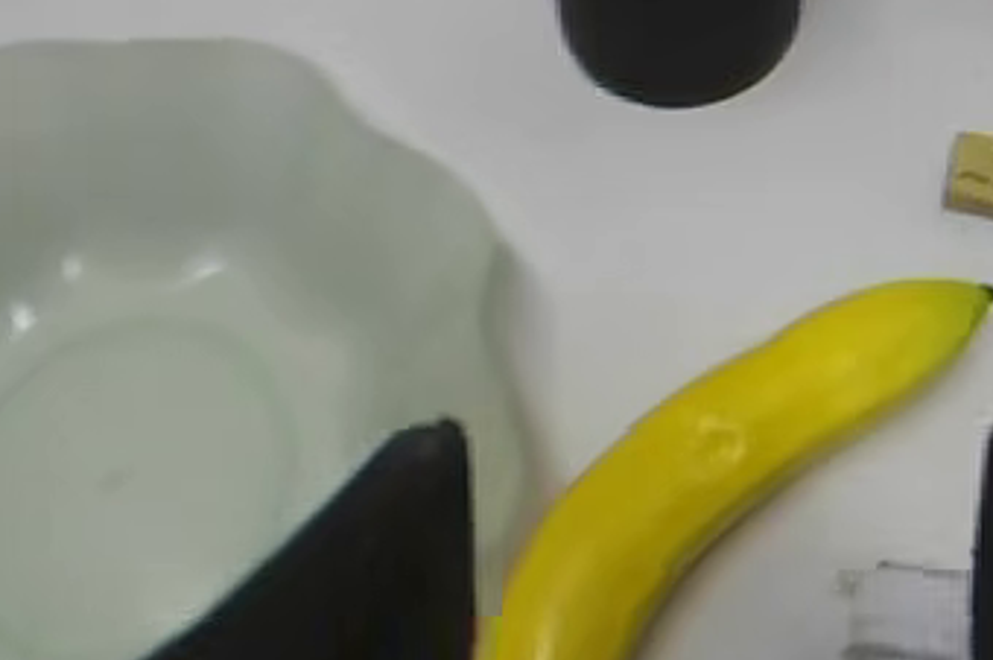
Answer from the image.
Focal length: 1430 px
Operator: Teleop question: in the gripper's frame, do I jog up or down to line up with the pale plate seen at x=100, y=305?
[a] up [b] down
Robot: b
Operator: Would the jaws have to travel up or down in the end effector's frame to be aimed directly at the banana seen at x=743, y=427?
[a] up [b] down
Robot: b
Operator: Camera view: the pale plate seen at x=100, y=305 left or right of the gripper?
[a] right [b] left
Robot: b
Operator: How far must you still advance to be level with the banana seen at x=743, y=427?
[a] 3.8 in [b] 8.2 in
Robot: b
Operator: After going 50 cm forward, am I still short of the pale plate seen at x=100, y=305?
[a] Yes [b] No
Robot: b
